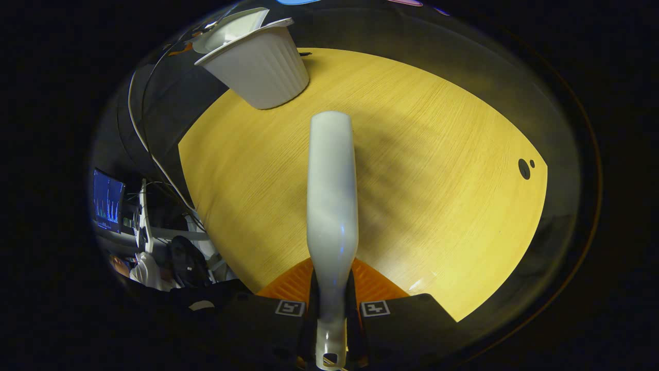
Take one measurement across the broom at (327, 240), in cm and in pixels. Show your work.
Physical size: about 3.3 cm
Opposite edges: (307, 241), (357, 240)
Size in pixels = sqrt((357 - 307)^2 + (241 - 240)^2) = 50 px
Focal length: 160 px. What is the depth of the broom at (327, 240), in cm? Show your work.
Distance = focal length * physical size / size in pixels = 160 * 3.3 / 50 = 10.6 cm
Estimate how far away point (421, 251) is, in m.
0.214
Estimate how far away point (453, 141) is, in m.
0.231
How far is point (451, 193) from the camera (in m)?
0.221
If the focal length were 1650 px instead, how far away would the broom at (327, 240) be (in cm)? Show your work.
Distance = focal length * physical size / size in pixels = 1650 * 3.3 / 50 = 108.9 cm
